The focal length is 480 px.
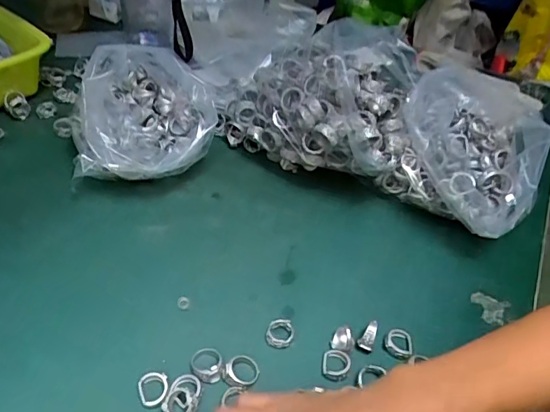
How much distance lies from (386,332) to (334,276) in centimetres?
6.9

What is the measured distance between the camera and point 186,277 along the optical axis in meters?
0.44

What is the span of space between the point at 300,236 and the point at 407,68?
0.24 metres

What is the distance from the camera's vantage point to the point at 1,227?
0.46 m

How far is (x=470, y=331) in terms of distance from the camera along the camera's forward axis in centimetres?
42.9

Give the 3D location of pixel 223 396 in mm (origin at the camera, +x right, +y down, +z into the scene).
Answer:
(-38, 141, 357)

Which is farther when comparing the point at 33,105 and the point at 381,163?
the point at 33,105

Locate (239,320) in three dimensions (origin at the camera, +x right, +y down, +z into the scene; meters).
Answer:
(-0.030, 0.098, 0.411)

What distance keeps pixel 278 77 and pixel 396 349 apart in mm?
308

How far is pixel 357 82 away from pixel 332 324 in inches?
9.90

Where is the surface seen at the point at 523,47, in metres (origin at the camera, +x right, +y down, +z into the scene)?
(0.705, -0.452, 1.412)

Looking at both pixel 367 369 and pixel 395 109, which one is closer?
pixel 367 369

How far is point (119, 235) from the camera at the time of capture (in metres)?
0.47

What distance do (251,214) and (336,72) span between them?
0.542ft

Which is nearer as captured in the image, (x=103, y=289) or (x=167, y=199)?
(x=103, y=289)

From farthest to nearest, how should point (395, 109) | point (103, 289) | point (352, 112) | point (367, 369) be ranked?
point (395, 109), point (352, 112), point (103, 289), point (367, 369)

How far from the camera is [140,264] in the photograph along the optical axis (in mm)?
448

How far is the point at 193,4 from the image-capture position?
0.73 metres

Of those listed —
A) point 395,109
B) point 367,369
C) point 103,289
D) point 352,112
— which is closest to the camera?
point 367,369

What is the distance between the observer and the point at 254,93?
56.6 centimetres

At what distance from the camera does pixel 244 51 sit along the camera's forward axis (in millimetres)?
673

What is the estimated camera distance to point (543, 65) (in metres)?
1.31

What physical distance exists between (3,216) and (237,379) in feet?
0.95
